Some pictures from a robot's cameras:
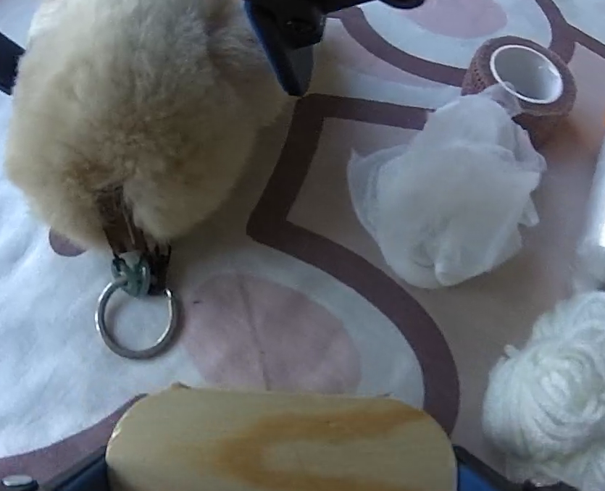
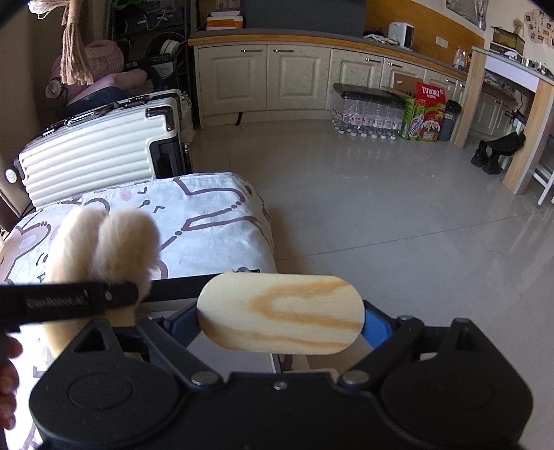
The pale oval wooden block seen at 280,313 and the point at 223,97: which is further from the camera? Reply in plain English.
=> Given the pale oval wooden block seen at 280,313 and the point at 223,97, the farther one from the lens is the point at 223,97.
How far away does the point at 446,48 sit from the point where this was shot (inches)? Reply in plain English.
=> Along the camera's viewing axis, the point at 446,48 is 60.8in out.
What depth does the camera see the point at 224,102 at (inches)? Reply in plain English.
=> The depth at the point at 224,102 is 48.0in.
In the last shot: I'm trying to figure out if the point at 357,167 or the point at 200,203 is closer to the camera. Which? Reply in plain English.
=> Of the point at 357,167 and the point at 200,203, the shallower in depth is the point at 200,203.
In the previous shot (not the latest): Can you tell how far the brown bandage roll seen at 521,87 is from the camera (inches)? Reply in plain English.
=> Along the camera's viewing axis, the brown bandage roll seen at 521,87 is 7.6in out.
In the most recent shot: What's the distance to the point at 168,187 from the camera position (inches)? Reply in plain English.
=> Along the camera's viewing axis, the point at 168,187 is 21.1in out.
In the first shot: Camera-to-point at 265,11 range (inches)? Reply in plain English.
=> The estimated depth of the point at 265,11 from the camera is 5.0in.
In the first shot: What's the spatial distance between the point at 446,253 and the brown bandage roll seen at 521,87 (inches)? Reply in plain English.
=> In the real scene, the point at 446,253 and the brown bandage roll seen at 521,87 are separated by 3.8in, point to point.
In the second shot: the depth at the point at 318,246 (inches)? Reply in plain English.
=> The camera's distance to the point at 318,246 comes out to 26.5in.
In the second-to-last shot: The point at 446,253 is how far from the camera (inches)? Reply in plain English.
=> The depth at the point at 446,253 is 5.5in.
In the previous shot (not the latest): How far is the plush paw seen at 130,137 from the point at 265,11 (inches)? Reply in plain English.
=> A string stretched from the plush paw seen at 130,137 to the point at 265,11 would measure 1.9in.
